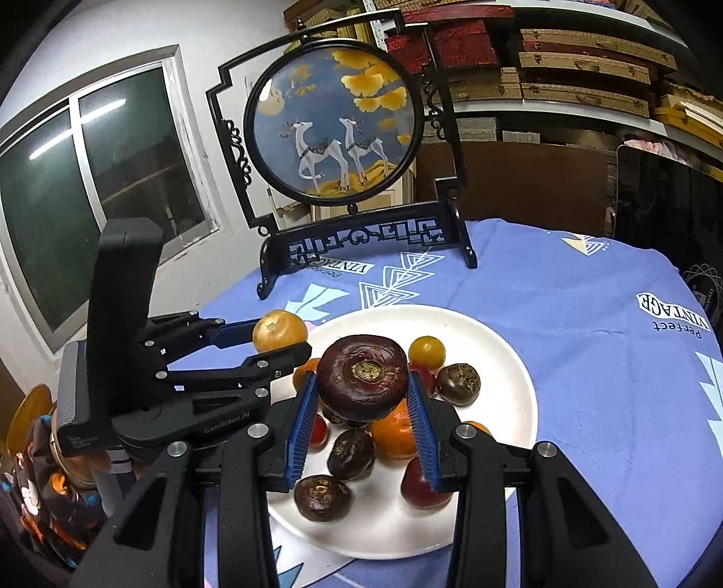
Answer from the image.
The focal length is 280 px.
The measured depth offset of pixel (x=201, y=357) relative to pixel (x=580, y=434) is 0.21 meters.
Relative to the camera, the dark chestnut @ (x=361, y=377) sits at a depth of 0.11 meters.
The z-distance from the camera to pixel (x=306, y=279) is 0.50 meters.
